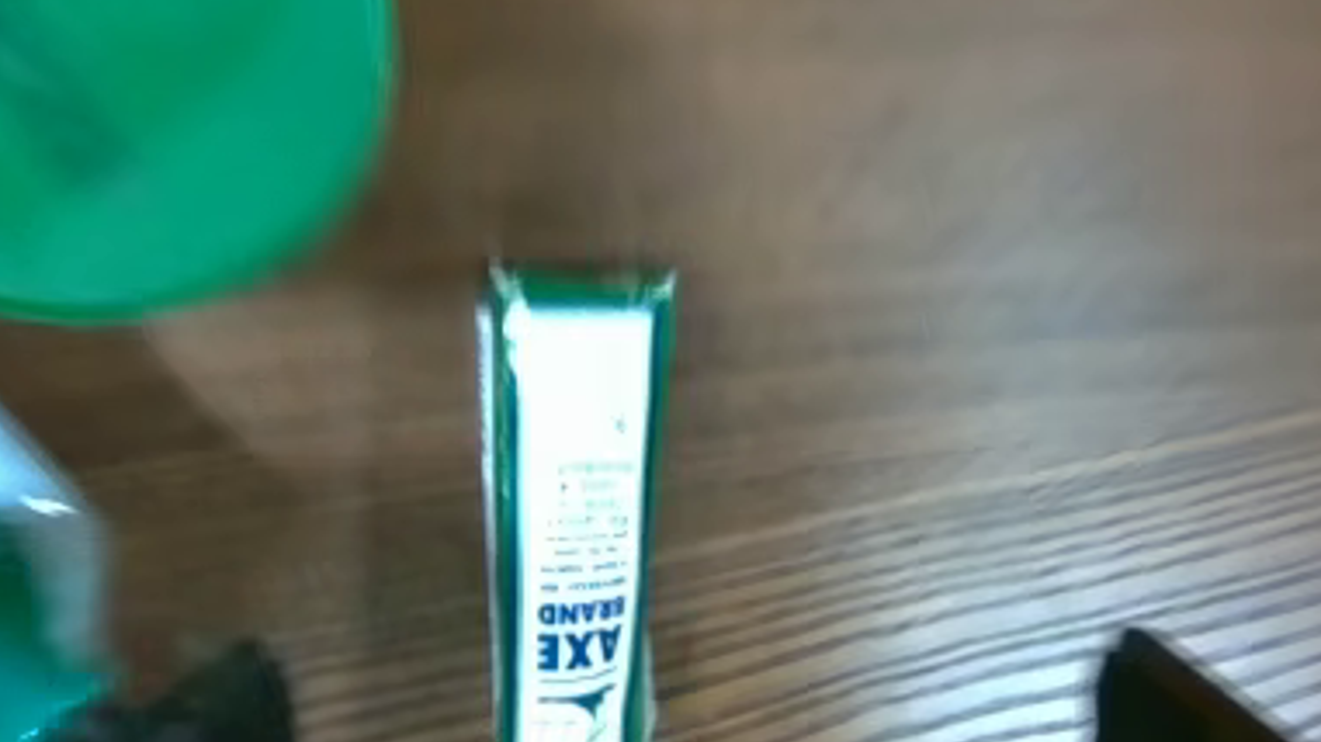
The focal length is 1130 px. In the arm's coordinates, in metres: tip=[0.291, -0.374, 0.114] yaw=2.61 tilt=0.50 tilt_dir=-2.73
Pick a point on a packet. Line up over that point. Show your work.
Packet: pixel (577, 327)
Where the gripper would land: (505, 460)
Error right in the image ≈ 0.012 m
Error up in the image ≈ 0.023 m
Image right, in the arm's axes = (cos(yaw), sin(yaw)) = (cos(2.61), sin(2.61)) = (-0.862, 0.507)
Image up, in the arm's axes = (-sin(yaw), cos(yaw)) = (-0.507, -0.862)
Move = error right × image right + error up × image up = 0.012 × (-0.862, 0.507) + 0.023 × (-0.507, -0.862) = (-0.022, -0.014) m
Goal = tip + move = (0.291, -0.374) + (-0.022, -0.014) = (0.269, -0.388) m
Distance to move = √((-0.022)² + (-0.014)²) = 0.026 m
Lined up before moving (within 0.02 m)? 0.026 ≥ 0.02, so no
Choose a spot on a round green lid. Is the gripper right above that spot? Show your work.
Round green lid: pixel (29, 22)
Where the gripper would land: (505, 460)
Error right in the image ≈ -0.059 m
Error up in the image ≈ 0.061 m
Image right, in the arm's axes = (cos(yaw), sin(yaw)) = (cos(2.61), sin(2.61)) = (-0.862, 0.507)
Image up, in the arm's axes = (-sin(yaw), cos(yaw)) = (-0.507, -0.862)
Move = error right × image right + error up × image up = -0.059 × (-0.862, 0.507) + 0.061 × (-0.507, -0.862) = (0.020, -0.082) m
Goal = tip + move = (0.291, -0.374) + (0.020, -0.082) = (0.311, -0.456) m
Distance to move = √(0.020² + (-0.082)²) = 0.084 m
Lined up (within 0.02 m)? 0.084 ≥ 0.02, so no
